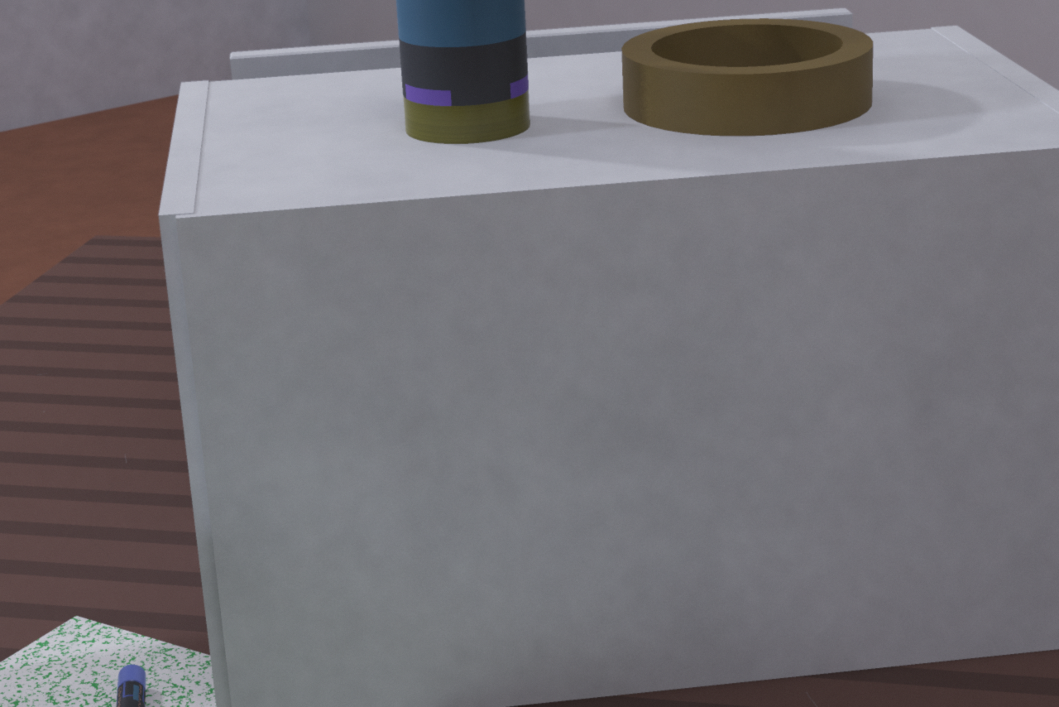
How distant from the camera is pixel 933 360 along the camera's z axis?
759 mm

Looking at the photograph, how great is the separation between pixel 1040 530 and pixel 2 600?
445 mm

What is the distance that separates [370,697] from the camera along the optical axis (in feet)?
2.562

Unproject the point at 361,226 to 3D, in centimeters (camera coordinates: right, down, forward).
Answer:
(-5.9, -4.5, 71.4)

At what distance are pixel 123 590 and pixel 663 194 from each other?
32.9cm

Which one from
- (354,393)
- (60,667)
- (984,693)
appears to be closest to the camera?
(354,393)

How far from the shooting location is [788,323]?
74.7 cm

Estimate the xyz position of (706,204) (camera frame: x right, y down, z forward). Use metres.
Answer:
(0.063, -0.053, 0.727)

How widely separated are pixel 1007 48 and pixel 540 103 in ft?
7.994

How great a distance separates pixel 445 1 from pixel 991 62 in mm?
249

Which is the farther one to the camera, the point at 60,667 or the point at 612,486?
the point at 60,667

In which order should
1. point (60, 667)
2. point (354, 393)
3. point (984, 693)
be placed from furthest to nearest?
point (60, 667) → point (984, 693) → point (354, 393)

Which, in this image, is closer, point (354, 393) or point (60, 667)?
point (354, 393)

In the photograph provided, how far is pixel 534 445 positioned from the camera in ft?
2.467

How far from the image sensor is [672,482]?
0.764 m

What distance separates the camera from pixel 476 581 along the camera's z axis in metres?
0.769

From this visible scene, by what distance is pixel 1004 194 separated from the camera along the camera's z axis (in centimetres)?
73.9

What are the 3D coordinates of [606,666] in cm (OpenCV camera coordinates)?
(3.0, 12.1, 78.9)

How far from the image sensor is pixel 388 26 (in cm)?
446.5

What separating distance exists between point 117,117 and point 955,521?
3.791m

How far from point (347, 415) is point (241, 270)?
0.067 meters

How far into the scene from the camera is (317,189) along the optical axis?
729 millimetres

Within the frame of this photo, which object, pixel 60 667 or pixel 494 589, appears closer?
pixel 494 589
